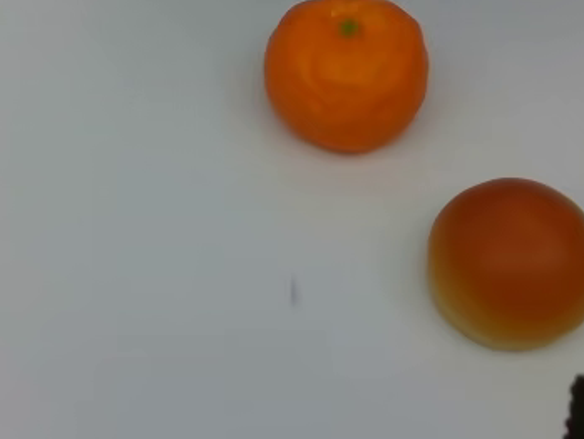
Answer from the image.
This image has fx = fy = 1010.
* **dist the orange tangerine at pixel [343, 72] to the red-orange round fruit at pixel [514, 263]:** 0.106 metres
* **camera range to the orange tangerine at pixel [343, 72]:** 0.411 metres
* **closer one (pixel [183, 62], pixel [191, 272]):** pixel [191, 272]
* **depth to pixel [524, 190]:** 0.384 metres
